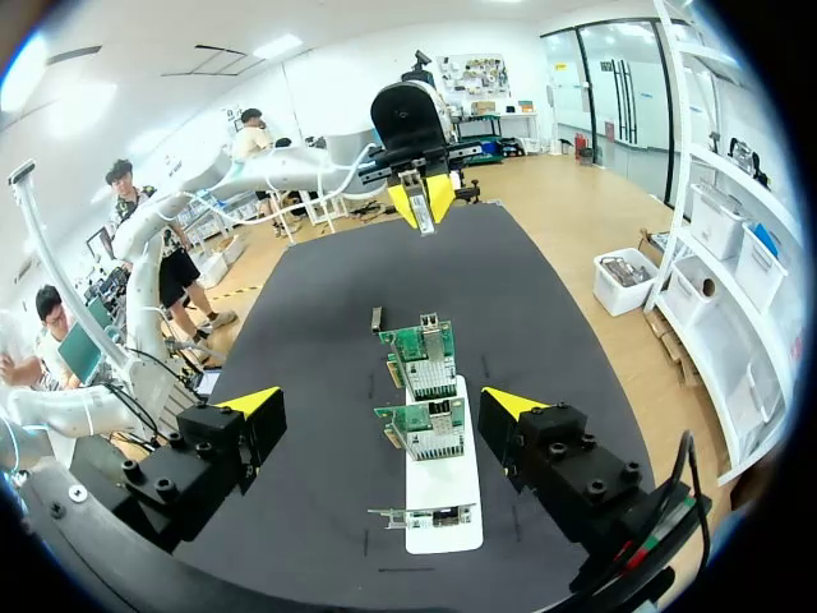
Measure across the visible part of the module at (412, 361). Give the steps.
Real size ≈ 6.7 cm
Edges: (389, 368), (453, 351)
Size in the image = sqrt((453 - 389)^2 + (368 - 351)^2) = 66 px
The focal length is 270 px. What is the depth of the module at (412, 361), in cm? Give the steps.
Depth = focal length * real size / size in the image = 270 * 6.7 / 66 = 27.4 cm
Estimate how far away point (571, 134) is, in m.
2.71
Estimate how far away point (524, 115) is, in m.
2.71
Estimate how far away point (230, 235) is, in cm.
342.9
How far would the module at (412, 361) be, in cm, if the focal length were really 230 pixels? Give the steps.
Depth = focal length * real size / size in the image = 230 * 6.7 / 66 = 23.3 cm
